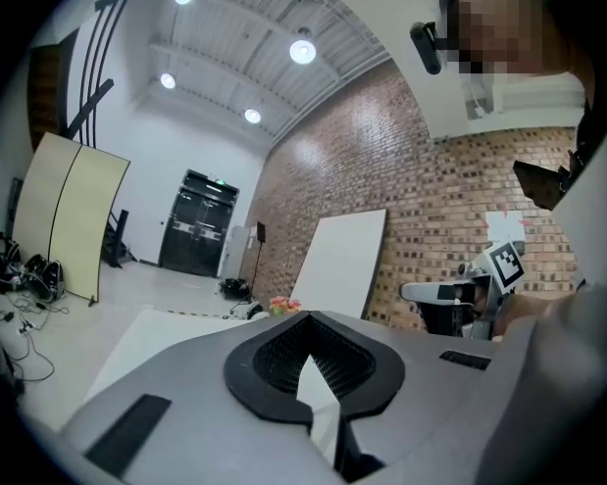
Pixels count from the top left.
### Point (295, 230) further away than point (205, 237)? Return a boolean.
false

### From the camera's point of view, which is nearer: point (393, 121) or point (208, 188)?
point (393, 121)

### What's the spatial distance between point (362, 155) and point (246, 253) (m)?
3.8 meters

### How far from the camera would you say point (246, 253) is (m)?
4.2 meters

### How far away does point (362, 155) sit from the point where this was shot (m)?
1.7 meters

